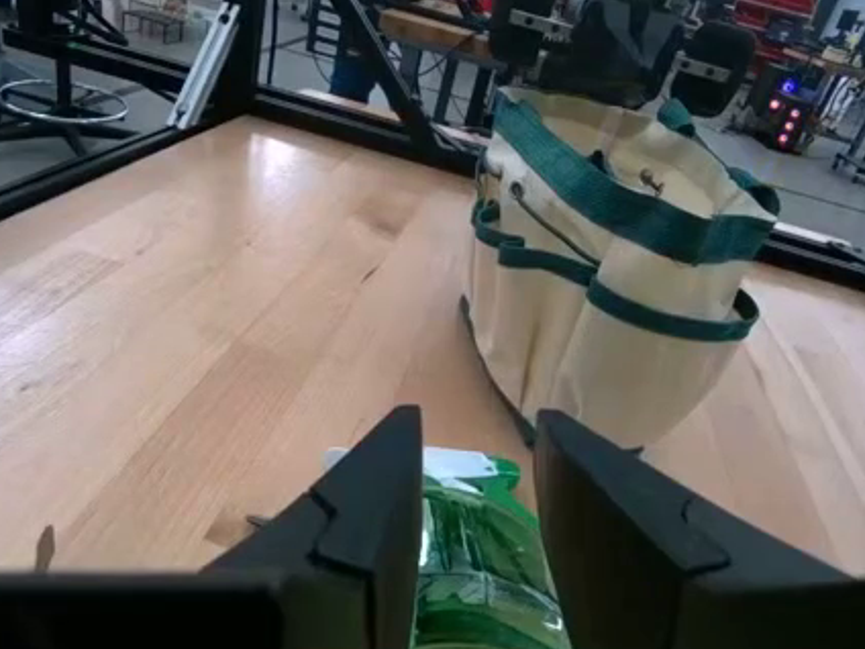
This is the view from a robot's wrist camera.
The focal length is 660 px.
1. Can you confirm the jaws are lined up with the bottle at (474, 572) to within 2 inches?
No.
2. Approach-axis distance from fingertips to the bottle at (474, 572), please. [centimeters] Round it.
7
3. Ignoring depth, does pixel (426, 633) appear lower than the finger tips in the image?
Yes.
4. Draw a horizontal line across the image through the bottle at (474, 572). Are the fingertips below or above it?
Above.
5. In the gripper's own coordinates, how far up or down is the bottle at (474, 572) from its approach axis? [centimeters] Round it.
down 9
